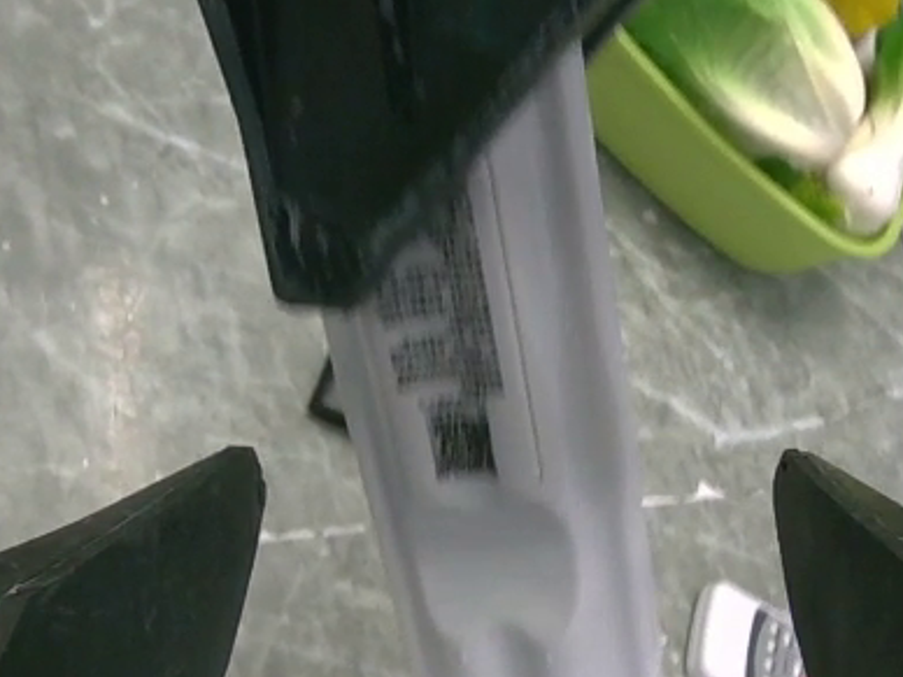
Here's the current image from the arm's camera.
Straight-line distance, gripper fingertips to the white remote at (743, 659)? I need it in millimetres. 346 millimeters
